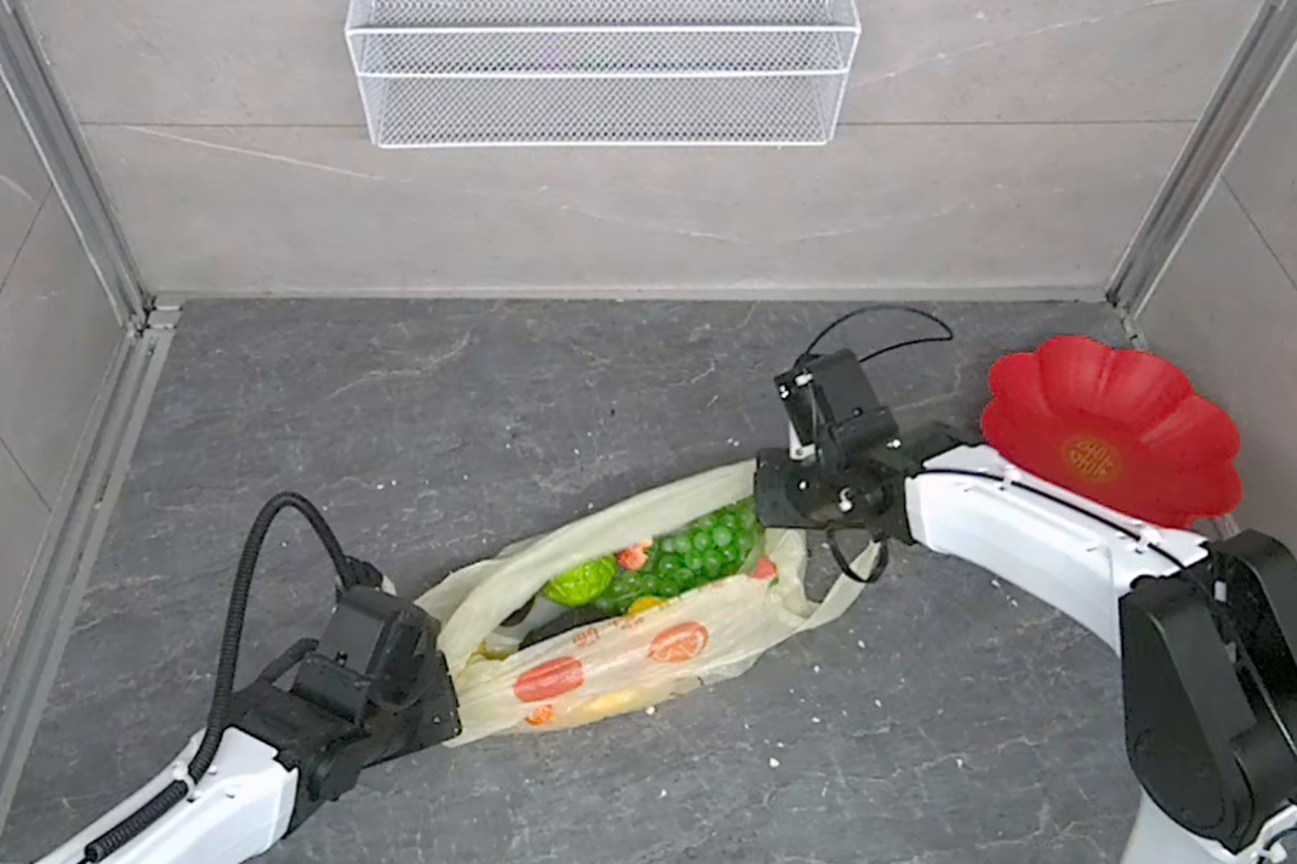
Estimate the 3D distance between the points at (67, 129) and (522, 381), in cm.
53.4
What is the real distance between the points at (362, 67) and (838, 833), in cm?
75.3
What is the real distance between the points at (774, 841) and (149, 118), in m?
0.918
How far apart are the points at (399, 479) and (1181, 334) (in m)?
0.896
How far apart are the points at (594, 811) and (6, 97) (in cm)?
86.4
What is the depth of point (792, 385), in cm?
77.6
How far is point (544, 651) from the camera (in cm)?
87.6
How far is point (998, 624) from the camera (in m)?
0.972
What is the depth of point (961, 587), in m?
0.995
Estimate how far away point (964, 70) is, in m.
1.042
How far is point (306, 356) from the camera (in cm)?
117.6
